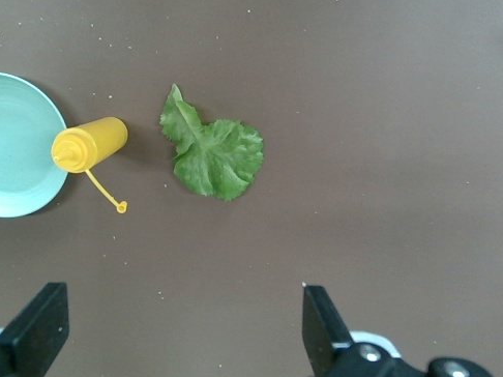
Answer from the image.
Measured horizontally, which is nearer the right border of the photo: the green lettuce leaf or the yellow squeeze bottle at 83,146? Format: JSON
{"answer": "the green lettuce leaf"}
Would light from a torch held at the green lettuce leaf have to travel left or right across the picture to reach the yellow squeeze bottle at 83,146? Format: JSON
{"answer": "left"}
